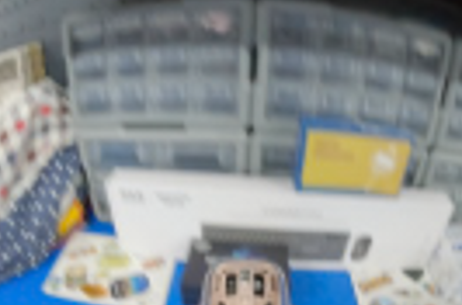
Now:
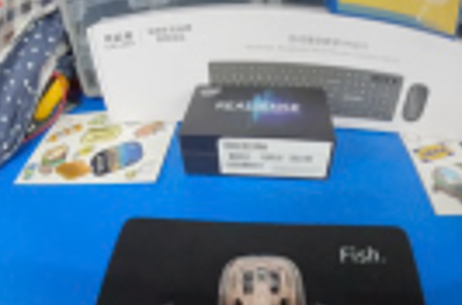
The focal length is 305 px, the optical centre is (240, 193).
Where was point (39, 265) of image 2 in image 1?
out of view
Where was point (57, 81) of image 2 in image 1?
[74, 205]
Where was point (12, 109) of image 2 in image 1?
[38, 228]
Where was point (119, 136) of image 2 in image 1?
[130, 266]
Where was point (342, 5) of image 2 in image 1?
[305, 185]
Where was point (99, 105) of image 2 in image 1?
[109, 230]
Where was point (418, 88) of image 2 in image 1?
[363, 239]
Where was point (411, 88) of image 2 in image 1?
[357, 239]
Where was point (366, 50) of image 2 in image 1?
[321, 216]
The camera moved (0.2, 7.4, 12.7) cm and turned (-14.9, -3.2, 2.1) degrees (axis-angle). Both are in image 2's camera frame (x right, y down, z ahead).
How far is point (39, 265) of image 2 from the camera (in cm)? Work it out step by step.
In image 1: out of view, so can't triangulate
Depth by eye ≈ 23.9 cm
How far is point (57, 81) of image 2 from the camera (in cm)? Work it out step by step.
In image 1: (74, 205)
Lens distortion: too large to triangulate
Depth by eye ≈ 37.7 cm
